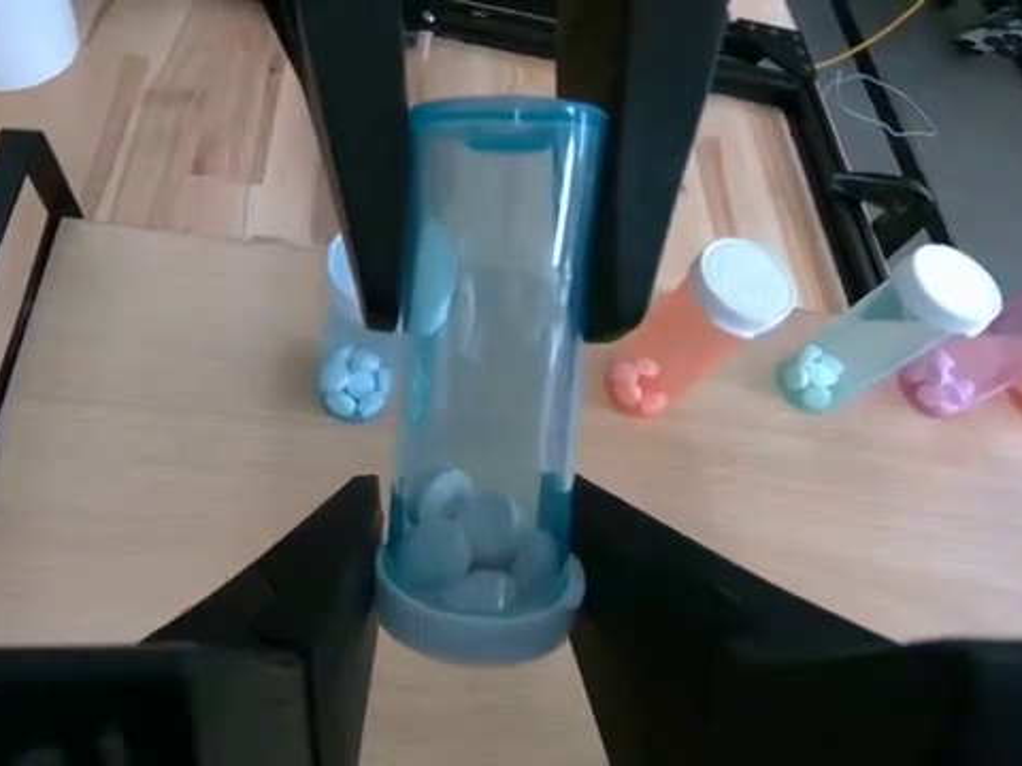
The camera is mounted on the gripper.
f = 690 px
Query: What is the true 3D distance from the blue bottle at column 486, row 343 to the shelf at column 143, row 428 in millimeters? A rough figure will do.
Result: 136 millimetres
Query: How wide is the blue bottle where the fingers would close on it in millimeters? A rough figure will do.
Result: 22 millimetres
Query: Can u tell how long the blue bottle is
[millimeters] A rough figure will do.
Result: 65 millimetres
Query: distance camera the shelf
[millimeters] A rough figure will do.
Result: 189 millimetres
